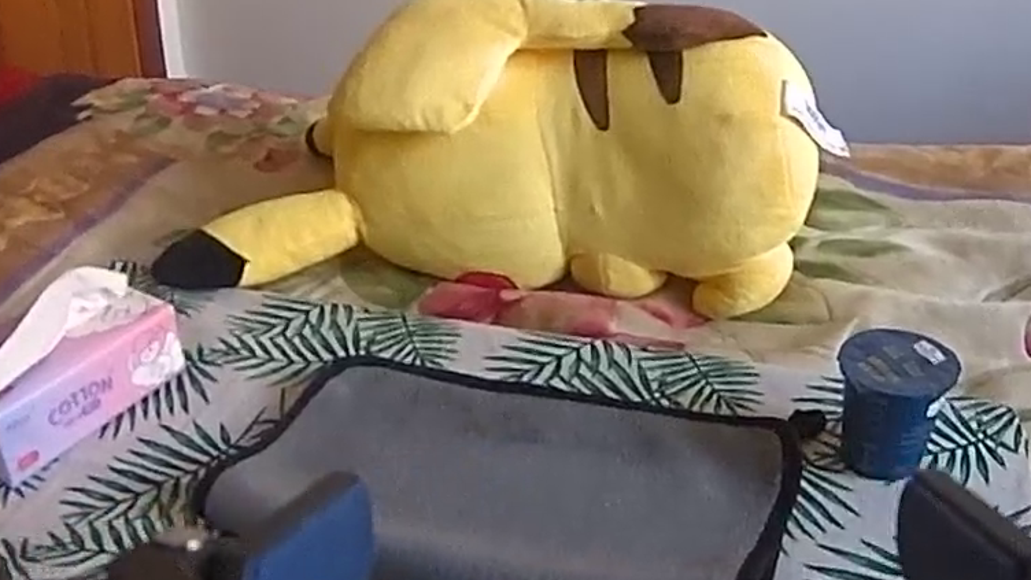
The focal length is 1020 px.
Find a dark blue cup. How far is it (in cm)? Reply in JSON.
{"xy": [897, 401], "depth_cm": 50.1}
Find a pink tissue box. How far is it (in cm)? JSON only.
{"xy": [67, 387], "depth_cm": 50.7}
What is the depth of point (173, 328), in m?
0.58
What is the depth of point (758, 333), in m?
0.71
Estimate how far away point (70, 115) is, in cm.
94.4
